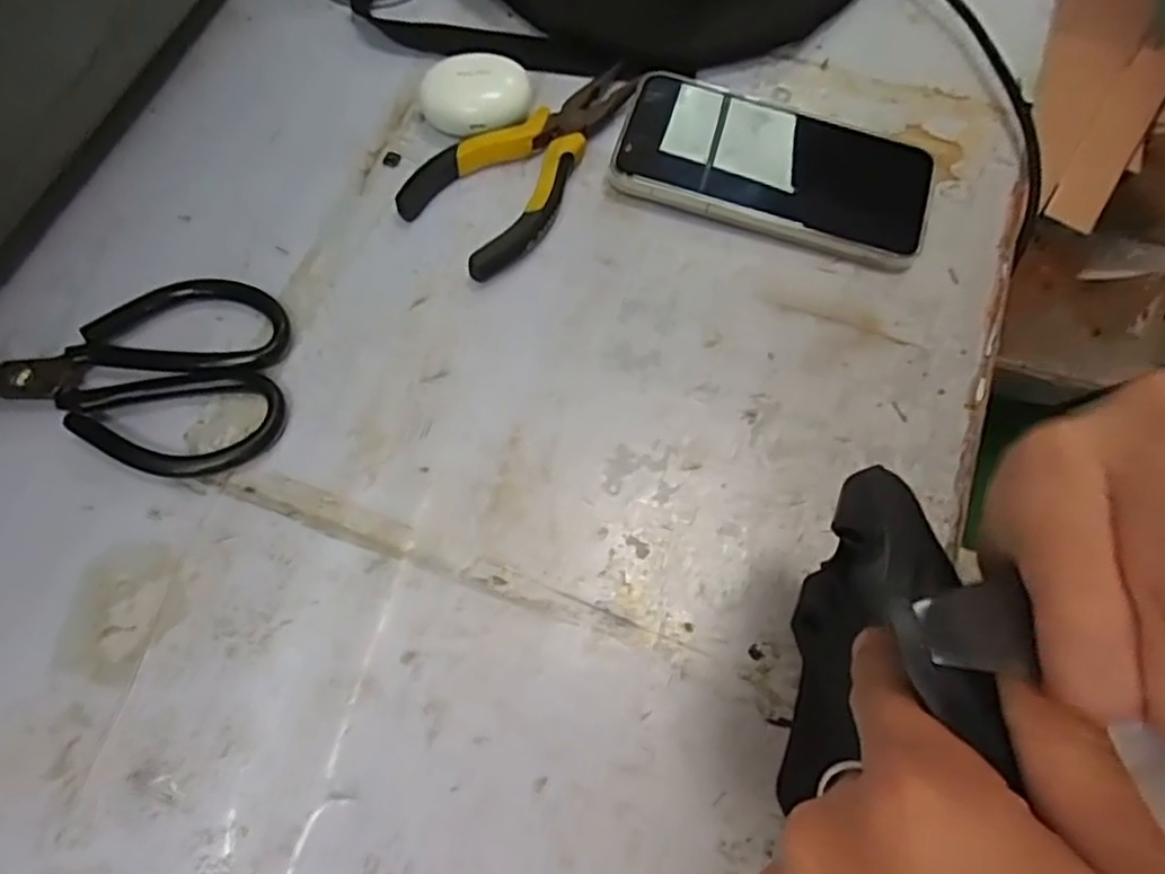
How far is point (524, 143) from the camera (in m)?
0.368
